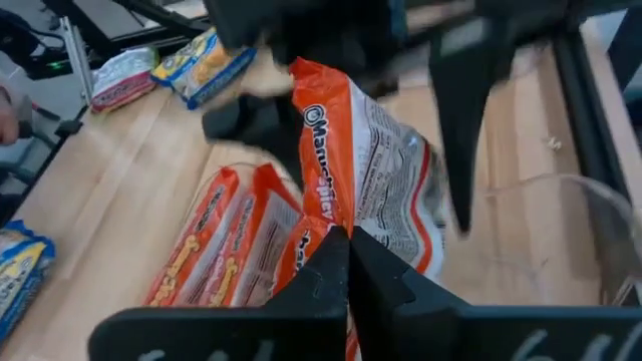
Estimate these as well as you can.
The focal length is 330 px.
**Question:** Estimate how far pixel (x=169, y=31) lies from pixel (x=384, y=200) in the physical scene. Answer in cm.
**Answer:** 61 cm

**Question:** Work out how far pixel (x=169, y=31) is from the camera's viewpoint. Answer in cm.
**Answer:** 58 cm

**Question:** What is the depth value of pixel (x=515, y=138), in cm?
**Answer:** 31 cm

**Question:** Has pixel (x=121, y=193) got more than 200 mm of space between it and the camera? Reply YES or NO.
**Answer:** YES

